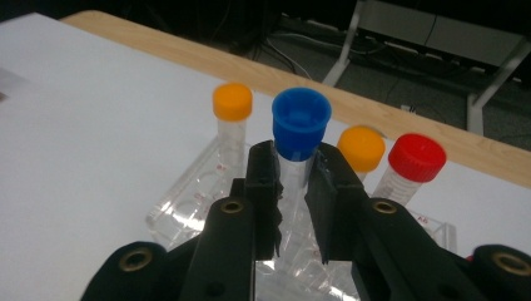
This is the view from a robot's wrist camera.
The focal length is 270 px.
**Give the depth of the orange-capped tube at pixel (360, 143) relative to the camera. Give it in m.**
Approximately 0.123 meters.

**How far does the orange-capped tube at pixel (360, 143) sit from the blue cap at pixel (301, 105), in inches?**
It's about 2.7 inches.

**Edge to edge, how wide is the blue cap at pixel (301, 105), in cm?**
About 1.2 centimeters, judging by the image.

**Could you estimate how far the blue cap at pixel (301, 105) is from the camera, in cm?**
Depth: 6.5 centimeters.

